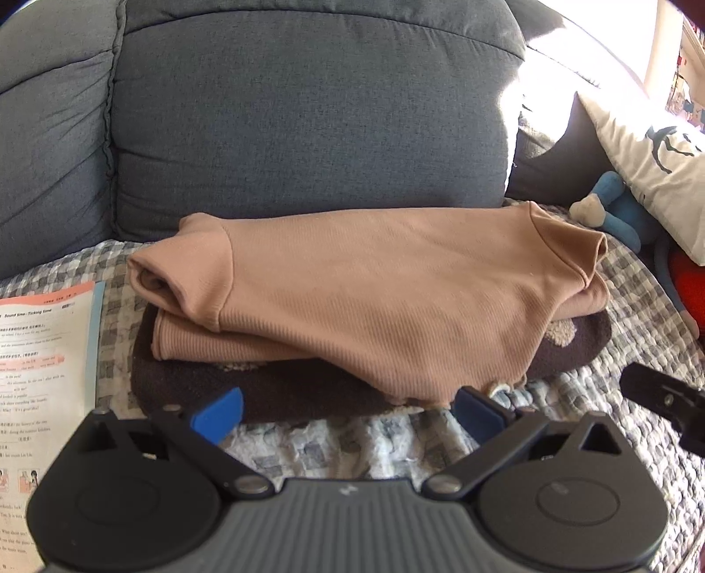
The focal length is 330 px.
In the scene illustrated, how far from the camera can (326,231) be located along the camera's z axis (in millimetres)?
256

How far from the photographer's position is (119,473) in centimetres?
5.3

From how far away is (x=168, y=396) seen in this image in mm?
175

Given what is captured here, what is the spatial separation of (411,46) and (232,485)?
1.424ft

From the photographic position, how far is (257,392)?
0.189 m

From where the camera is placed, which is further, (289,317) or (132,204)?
(132,204)

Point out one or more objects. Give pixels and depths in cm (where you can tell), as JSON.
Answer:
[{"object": "grey sofa back cushion", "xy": [309, 110], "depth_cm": 29.5}, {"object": "folded dark brown garment", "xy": [273, 392], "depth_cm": 19.1}, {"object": "printed booklet", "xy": [40, 375]}]

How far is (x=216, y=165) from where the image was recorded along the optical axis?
30.0cm

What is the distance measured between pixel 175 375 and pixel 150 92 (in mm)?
319

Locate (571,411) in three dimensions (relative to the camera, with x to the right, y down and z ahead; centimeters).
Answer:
(19.9, 8.9, 23.2)

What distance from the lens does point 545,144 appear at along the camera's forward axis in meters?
0.428

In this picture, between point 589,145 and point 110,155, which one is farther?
point 589,145

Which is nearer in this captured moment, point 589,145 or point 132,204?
point 132,204

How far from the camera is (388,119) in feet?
1.041

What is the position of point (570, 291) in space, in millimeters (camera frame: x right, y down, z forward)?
(174, -15, 212)

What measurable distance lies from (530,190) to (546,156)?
0.233 feet

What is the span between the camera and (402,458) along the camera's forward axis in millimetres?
210

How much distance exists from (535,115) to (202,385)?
0.594 meters
